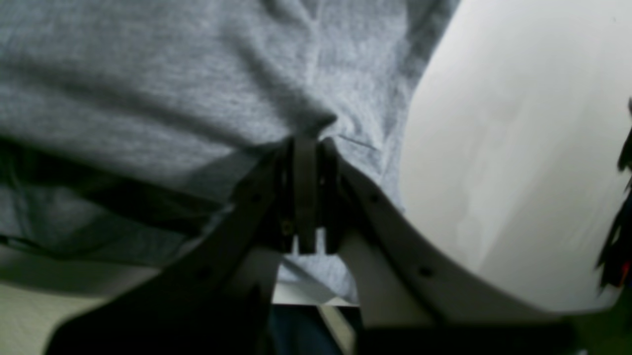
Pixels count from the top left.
Along the camera's viewing axis, the surface at x=368, y=114 is 15.7 cm out.
Along the camera's viewing axis, the surface at x=526, y=193 is 29.8 cm out.
Along the camera's viewing axis, the surface at x=487, y=25 is 20.4 cm out.
Along the camera's viewing axis, the surface at x=546, y=180 is 31.0 cm out.
Along the camera's viewing axis, the surface at x=526, y=264 is 34.4 cm out.
Along the camera's viewing axis, the surface at x=449, y=242 is 26.0 cm out.
Along the camera's viewing axis, the surface at x=564, y=230 is 36.9 cm out.
